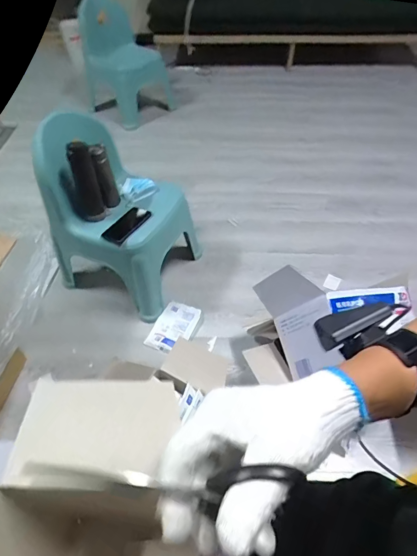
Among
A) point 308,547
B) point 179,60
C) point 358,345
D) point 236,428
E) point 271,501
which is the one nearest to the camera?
point 271,501

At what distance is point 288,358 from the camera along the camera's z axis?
0.94 m

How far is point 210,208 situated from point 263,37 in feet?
4.50

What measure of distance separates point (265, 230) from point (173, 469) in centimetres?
147.7

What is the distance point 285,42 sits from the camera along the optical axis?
7.404 feet

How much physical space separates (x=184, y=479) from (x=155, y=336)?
100.8cm

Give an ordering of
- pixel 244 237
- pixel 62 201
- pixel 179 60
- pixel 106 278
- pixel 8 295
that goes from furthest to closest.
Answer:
pixel 179 60 > pixel 244 237 > pixel 106 278 > pixel 62 201 > pixel 8 295

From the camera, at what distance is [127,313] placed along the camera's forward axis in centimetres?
136.4

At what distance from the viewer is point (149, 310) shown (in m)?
1.25

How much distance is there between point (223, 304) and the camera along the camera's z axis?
142.3cm

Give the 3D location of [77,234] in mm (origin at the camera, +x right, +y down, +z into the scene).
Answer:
(-404, -135, 1129)

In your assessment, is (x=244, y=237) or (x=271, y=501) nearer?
(x=271, y=501)

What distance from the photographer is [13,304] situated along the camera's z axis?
0.73 m

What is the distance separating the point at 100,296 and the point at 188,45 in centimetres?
179.1

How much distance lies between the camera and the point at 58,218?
3.718 feet

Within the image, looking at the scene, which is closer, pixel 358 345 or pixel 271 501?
pixel 271 501

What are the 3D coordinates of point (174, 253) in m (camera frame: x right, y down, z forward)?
(-0.145, -0.102, 1.552)

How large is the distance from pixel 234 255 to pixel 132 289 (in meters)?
0.47

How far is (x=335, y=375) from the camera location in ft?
0.93

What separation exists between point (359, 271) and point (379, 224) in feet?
0.97

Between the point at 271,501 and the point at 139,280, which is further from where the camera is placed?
the point at 139,280

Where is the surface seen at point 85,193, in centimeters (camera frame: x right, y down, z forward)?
(-37.2, -25.4, 110.6)

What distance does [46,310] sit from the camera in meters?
1.28
